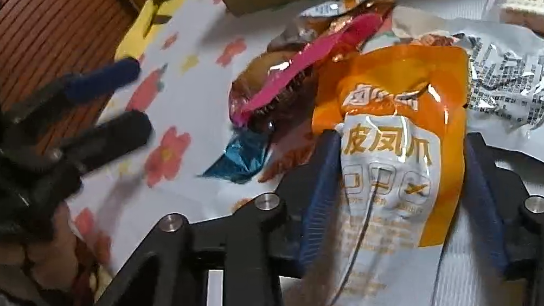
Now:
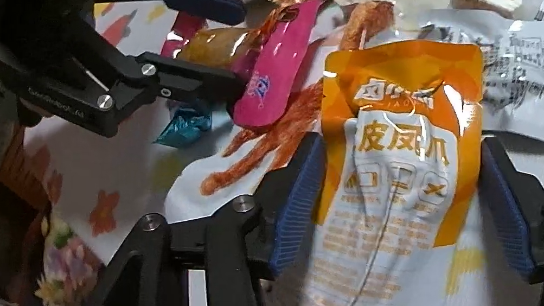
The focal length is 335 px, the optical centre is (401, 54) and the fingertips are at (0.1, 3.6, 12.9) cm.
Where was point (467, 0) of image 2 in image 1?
[515, 13]
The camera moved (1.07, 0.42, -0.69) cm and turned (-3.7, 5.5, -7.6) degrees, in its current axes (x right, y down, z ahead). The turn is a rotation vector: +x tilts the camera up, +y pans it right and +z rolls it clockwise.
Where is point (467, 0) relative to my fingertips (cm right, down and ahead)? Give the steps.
In image 1: (515, 13)
Lens distortion: too large to triangulate
Depth ≈ 17.8 cm
Right of the camera = (x - centre x) * depth / focal length = (467 - 401) * 17.8 / 335 = 3.5 cm
Down from the camera = (y - centre y) * depth / focal length = (0 - 54) * 17.8 / 335 = -2.9 cm
Offset = (right, down, depth) - fingertips = (3.5, -2.9, 17.8) - (0.1, 3.6, 12.9) = (3.4, -6.5, 4.9) cm
If I closed now, would that point be between the fingertips? no
